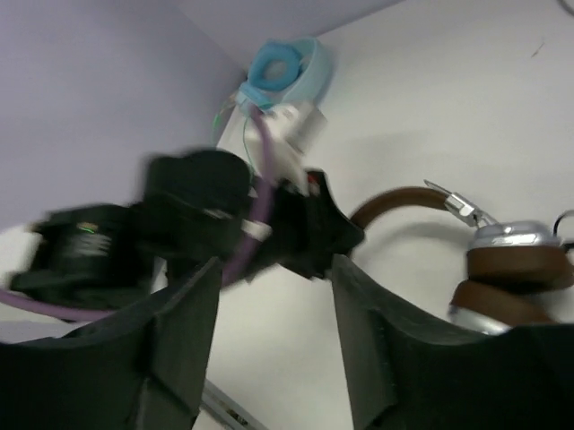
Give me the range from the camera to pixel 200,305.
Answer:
~10.9 cm.
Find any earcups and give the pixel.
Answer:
502,270
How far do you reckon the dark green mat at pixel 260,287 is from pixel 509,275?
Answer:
I can't find the dark green mat in this picture.
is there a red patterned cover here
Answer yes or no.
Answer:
No.
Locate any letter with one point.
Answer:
This photo doesn't show any letter.
